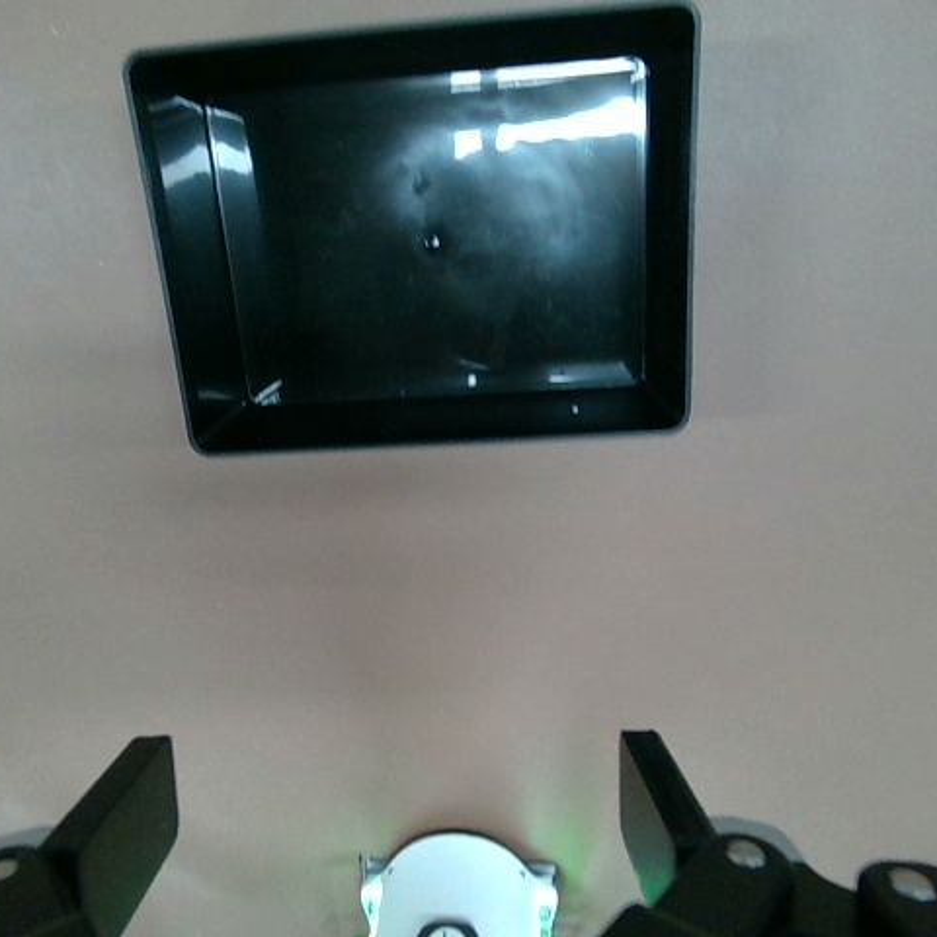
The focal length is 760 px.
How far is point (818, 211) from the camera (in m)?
0.517
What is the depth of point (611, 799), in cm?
68.9
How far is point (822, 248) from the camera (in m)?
0.525
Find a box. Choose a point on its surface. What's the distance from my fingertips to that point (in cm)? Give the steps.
Where the fingertips would meet: at (398, 746), depth ≈ 16.4 cm
Box: at (211, 295), depth ≈ 53.2 cm
Forward = object depth - fingertip depth = 53.2 - 16.4 = 36.8 cm
Right of the fingertips ≈ -15.6 cm
Down from the fingertips ≈ -18.4 cm
Distance = sqrt(forward^2 + right^2 + down^2) = sqrt(36.8^2 + (-15.6)^2 + (-18.4)^2) = 44.0 cm
